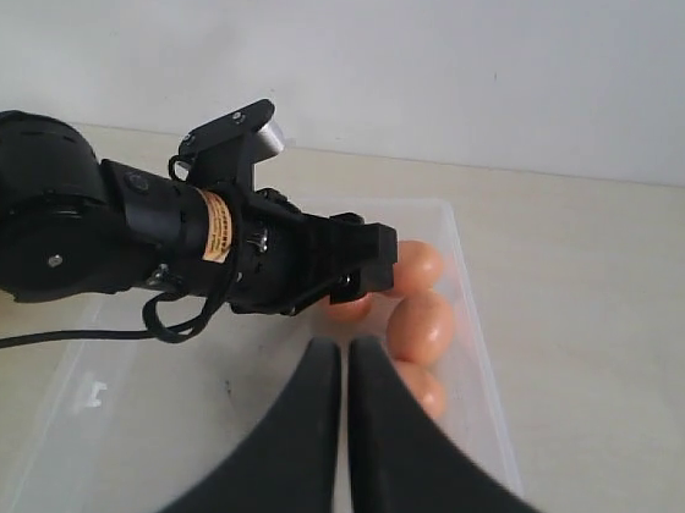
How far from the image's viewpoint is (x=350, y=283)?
0.343 meters

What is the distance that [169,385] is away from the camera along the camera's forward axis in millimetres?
420

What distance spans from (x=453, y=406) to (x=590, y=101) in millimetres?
319

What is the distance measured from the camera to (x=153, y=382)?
422mm

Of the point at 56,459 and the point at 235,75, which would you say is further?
the point at 235,75

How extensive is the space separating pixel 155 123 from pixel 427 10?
13.12 inches

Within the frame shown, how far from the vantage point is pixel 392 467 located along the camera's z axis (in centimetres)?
7.6

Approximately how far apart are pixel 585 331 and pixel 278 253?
0.258 m

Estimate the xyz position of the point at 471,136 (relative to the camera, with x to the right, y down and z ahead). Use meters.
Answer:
(0.130, -0.121, 0.597)

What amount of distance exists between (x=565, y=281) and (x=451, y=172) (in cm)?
17.8

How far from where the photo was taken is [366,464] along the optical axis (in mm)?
87

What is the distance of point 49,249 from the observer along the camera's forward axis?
0.230m

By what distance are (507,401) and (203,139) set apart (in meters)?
0.259

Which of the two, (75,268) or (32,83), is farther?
(32,83)

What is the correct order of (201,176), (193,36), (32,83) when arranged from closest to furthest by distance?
(201,176) < (193,36) < (32,83)

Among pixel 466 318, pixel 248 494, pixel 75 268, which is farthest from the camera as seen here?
pixel 466 318

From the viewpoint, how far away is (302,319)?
46.4cm

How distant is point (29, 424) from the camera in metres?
0.401

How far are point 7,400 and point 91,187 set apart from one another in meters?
0.247

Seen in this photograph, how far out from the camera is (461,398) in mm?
407

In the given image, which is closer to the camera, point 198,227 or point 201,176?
point 198,227

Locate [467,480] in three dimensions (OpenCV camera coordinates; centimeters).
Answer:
(1.5, 2.6, 7.4)

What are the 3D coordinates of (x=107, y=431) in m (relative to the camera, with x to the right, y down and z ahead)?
(-0.148, 0.110, 0.394)
